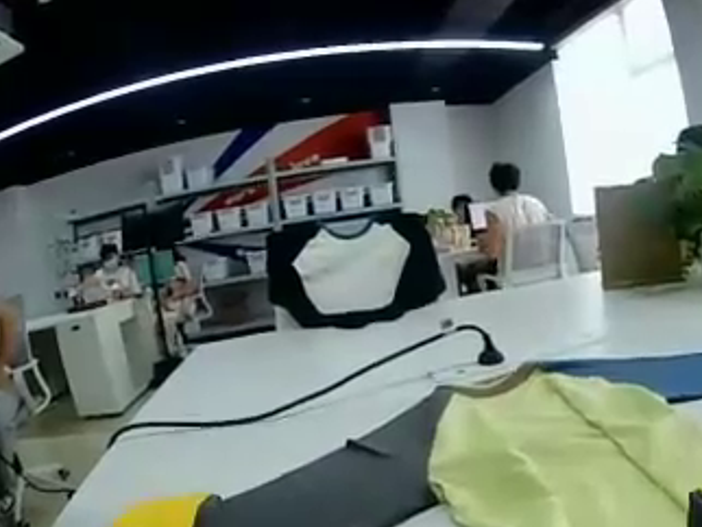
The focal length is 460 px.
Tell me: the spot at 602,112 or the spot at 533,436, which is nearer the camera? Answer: spot at 533,436
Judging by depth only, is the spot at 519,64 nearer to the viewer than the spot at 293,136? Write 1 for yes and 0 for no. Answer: 1
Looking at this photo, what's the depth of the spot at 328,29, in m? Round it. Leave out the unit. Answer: 3.7
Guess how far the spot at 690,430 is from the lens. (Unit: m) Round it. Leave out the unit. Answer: 0.3
